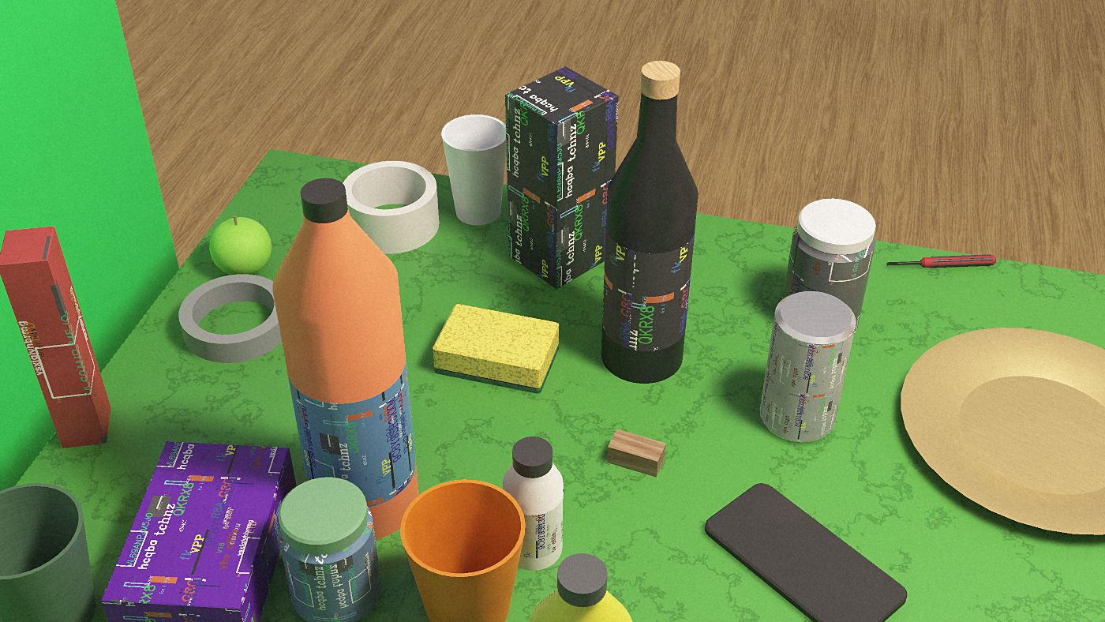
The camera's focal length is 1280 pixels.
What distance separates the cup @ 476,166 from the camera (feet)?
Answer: 4 ft.
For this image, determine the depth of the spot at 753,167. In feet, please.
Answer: 10 ft.
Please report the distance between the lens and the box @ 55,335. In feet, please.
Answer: 3 ft.
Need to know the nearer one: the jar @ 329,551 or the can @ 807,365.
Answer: The jar.
